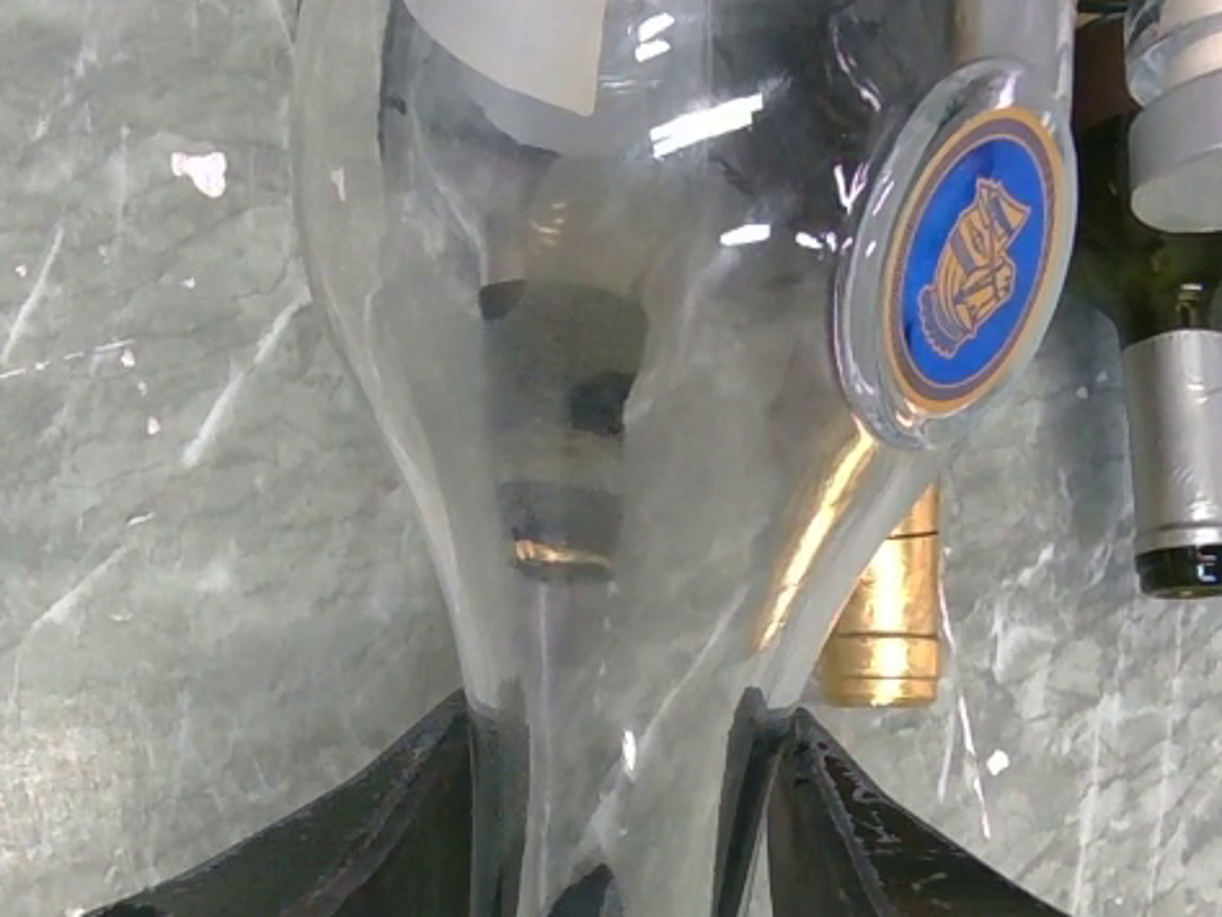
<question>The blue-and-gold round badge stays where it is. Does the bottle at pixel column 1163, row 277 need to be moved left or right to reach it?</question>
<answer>left</answer>
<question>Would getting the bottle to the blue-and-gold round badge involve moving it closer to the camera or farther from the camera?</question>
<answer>closer</answer>
